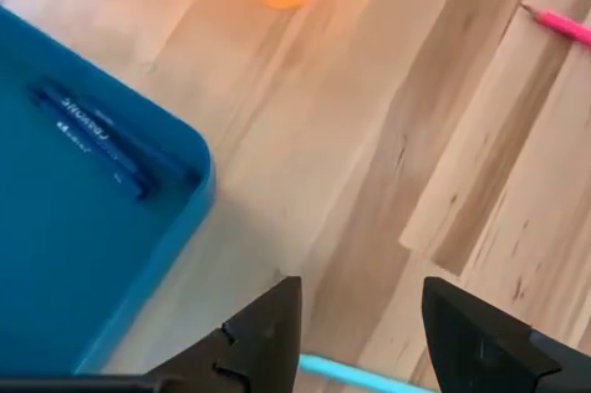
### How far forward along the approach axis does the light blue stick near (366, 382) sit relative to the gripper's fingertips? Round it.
About 9 cm along the axis.

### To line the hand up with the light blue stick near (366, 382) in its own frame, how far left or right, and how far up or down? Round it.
It's 1 cm right and 11 cm down in the gripper's frame.

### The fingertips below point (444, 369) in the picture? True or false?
False.

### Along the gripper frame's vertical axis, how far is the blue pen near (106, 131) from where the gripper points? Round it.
For the arm to point straight at the blue pen near (106, 131), its up/down shift in the tool frame is 3 cm up.

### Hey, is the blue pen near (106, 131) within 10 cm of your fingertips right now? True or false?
false

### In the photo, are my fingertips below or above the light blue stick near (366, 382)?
In the photo, the fingertips are above the light blue stick near (366, 382).

